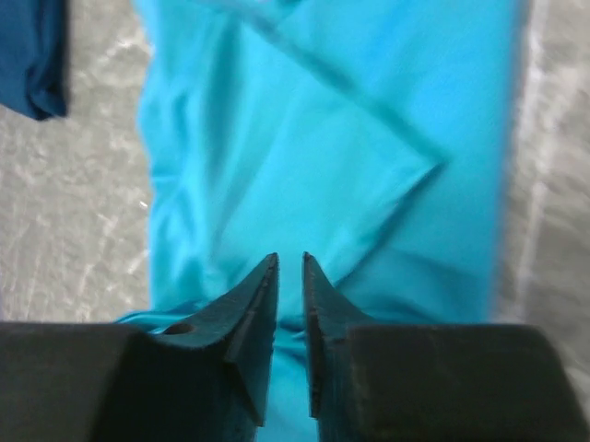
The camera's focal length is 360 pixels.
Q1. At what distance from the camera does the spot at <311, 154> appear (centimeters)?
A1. It's 18.7 cm away.

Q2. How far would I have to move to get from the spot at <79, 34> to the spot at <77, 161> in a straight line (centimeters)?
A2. Around 10.8 cm, point to point.

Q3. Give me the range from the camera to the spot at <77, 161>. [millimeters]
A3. 331 mm or so.

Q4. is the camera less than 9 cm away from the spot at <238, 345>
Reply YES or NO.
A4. YES

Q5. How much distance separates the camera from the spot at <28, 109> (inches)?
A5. Depth: 12.6 in.

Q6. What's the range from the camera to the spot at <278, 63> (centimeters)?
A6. Its depth is about 18.8 cm.

